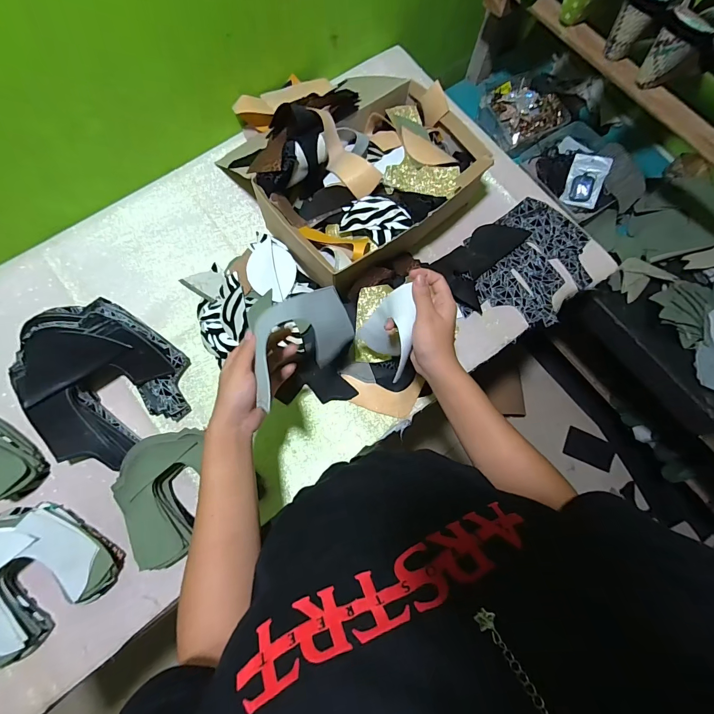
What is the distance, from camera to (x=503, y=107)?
0.768m

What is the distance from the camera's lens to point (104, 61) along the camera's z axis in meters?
0.482

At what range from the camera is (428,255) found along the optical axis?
0.628m

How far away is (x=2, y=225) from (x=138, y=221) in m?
0.191

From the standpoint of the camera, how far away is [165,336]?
0.568 meters

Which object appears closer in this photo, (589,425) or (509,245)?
(509,245)

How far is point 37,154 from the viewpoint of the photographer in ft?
1.690

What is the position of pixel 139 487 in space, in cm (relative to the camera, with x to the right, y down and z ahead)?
(-28.6, 17.2, 47.5)

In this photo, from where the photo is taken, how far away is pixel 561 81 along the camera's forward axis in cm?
88.3

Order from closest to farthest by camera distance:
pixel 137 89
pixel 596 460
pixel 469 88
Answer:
pixel 137 89
pixel 469 88
pixel 596 460

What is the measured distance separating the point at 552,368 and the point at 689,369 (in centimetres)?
60.6

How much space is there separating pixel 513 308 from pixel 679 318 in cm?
39.7

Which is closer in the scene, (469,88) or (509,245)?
(509,245)

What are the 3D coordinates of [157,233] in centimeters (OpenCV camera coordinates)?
(-33.8, -20.9, 61.4)

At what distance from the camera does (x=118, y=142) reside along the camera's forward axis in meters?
0.552

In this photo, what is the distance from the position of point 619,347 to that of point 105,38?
101.4cm

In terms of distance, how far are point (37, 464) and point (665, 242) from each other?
117.1 centimetres

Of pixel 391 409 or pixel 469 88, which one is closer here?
pixel 391 409

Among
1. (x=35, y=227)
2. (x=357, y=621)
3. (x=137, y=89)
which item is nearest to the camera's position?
(x=357, y=621)

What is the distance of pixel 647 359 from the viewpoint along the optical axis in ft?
2.398

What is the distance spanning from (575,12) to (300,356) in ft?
2.308

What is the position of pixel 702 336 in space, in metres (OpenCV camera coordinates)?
(0.682, -0.041, 0.712)

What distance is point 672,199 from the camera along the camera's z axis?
29.09 inches
